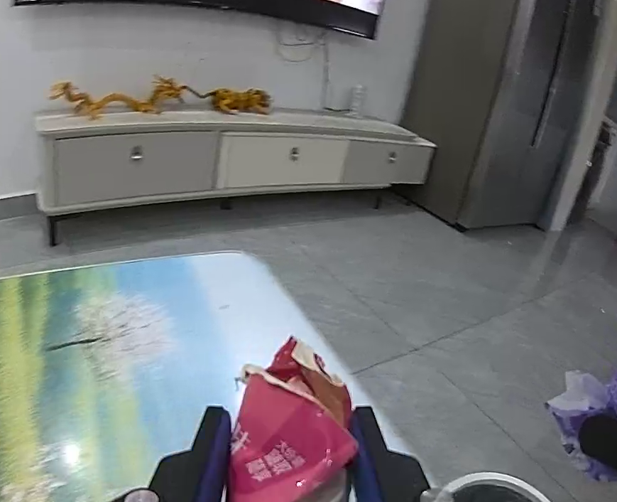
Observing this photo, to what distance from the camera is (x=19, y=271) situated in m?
1.142

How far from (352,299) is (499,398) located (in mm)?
551

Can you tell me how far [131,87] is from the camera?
4.865 ft

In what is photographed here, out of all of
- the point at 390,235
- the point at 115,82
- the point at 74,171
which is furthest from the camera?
the point at 390,235

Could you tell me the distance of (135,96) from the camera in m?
1.507

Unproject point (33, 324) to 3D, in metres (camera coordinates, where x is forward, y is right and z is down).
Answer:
(0.349, -0.260, 0.063)

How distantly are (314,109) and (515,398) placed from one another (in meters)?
1.534

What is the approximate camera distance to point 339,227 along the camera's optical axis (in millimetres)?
1864

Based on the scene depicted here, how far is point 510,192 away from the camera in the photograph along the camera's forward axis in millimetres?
2257

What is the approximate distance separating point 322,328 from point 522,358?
679 millimetres

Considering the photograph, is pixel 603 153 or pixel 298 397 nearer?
pixel 298 397

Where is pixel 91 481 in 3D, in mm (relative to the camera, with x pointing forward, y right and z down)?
(234, -145, 149)

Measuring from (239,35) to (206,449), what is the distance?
71.38 inches

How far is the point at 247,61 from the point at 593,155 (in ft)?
9.011

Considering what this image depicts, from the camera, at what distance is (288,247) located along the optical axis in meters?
1.607

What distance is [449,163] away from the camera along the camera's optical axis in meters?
2.150

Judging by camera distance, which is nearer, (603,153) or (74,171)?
(74,171)

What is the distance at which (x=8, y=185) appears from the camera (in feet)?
4.482

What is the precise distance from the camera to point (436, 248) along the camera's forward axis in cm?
191.4

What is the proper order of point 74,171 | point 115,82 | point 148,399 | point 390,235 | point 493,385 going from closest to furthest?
point 148,399 → point 493,385 → point 74,171 → point 115,82 → point 390,235

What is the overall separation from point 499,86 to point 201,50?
1343 millimetres

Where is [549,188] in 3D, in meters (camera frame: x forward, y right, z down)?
(2.542, 1.576, -0.447)

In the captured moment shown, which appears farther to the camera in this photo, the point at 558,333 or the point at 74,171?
the point at 558,333
